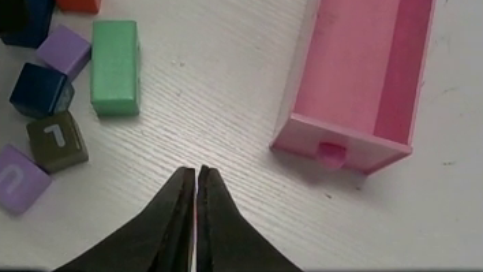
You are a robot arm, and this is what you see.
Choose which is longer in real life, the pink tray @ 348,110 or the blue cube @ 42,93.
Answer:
the pink tray
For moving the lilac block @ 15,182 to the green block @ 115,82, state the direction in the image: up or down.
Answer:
up
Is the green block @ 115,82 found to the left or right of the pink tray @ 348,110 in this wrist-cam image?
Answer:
left
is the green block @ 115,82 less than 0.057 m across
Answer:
yes
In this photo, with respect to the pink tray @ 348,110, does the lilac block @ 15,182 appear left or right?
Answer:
left
